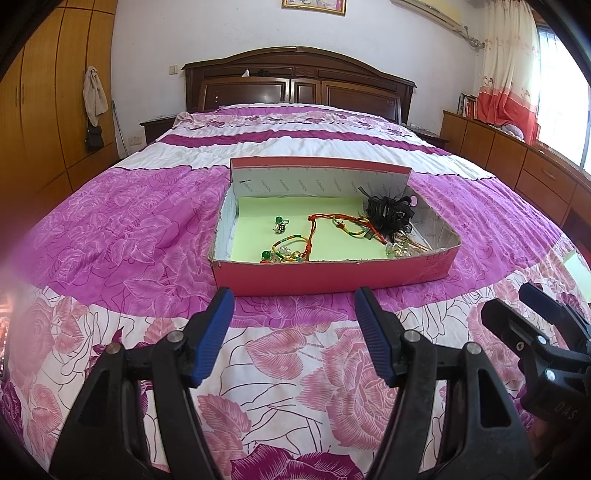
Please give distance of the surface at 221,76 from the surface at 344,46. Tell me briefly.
~1.08 m

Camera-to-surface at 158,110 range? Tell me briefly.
Somewhere near 1.59 m.

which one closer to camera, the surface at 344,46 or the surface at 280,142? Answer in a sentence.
The surface at 280,142 is nearer the lens.

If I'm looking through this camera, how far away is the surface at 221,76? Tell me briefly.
Roughly 1.47 m.

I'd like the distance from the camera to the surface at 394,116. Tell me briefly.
Close to 1.66 m.

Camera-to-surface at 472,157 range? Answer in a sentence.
The camera is 1.45 m from the surface at 472,157.

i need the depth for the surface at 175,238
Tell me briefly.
Roughly 0.27 m.

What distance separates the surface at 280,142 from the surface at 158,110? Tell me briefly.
Straight line: 1.77 m.

